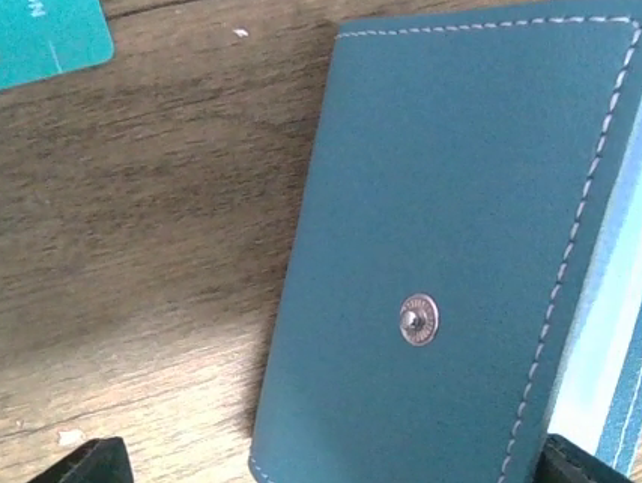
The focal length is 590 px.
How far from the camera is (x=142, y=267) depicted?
137 mm

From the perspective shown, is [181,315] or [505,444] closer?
[505,444]

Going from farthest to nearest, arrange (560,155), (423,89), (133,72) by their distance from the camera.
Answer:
1. (133,72)
2. (423,89)
3. (560,155)

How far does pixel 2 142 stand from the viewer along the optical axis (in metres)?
0.126

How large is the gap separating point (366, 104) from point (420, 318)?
0.044 m

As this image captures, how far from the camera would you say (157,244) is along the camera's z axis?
0.137m

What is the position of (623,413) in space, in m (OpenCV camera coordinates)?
(0.060, 0.034, 0.115)

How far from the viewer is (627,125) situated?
0.251 ft

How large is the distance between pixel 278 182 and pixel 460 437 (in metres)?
0.074

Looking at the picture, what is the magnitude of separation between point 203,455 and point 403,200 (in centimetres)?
8.7

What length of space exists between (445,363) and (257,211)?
6.4 centimetres

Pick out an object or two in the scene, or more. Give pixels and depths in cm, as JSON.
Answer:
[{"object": "card holder", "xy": [436, 267], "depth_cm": 9.8}]

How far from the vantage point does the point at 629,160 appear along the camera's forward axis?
78 millimetres

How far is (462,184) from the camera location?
0.096 meters

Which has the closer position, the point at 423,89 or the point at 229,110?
the point at 423,89

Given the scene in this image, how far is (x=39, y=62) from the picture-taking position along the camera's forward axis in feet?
0.408

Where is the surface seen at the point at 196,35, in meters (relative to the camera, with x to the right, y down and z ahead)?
(-0.028, -0.045, 0.131)

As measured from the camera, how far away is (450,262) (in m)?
0.096
